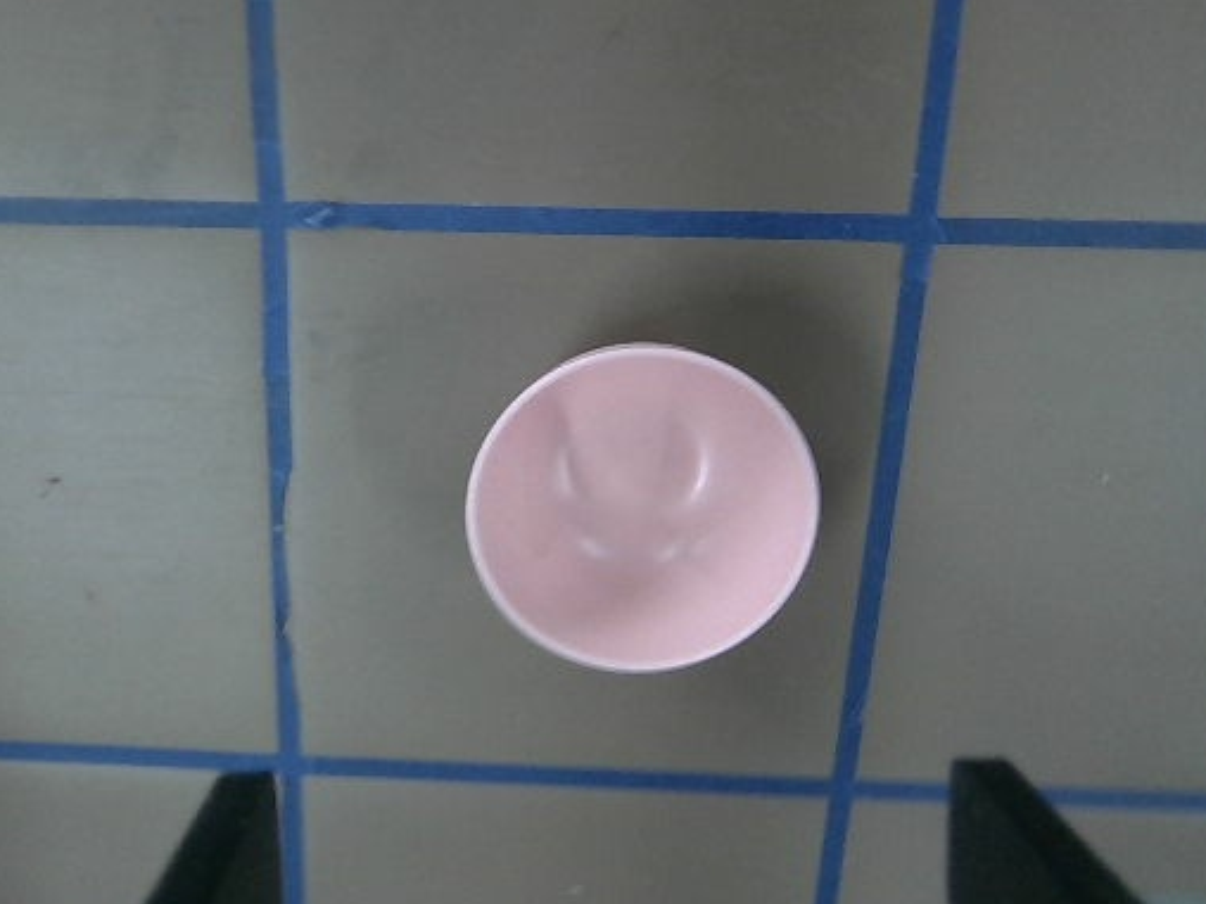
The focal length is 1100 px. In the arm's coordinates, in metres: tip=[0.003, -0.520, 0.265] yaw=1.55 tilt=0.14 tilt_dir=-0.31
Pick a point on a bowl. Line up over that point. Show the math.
Bowl: pixel (644, 492)
Where the gripper would land: (588, 383)
Offset right in the picture ~ 0.022 m
Offset up in the picture ~ -0.045 m
Picture right, in the arm's axes = (cos(yaw), sin(yaw)) = (cos(1.55), sin(1.55)) = (0.021, 1.000)
Picture up, in the arm's axes = (-sin(yaw), cos(yaw)) = (-1.000, 0.021)
Move = offset right * picture right + offset up * picture up = 0.022 * (0.021, 1.000) + (-0.045) * (-1.000, 0.021) = (0.045, 0.021) m
Target = tip + move = (0.003, -0.520) + (0.045, 0.021) = (0.048, -0.499) m
Distance to move = sqrt(0.045**2 + 0.021**2) = 0.050 m
Lined up before the move (within 0.02 m)? 0.050 >= 0.02, so no
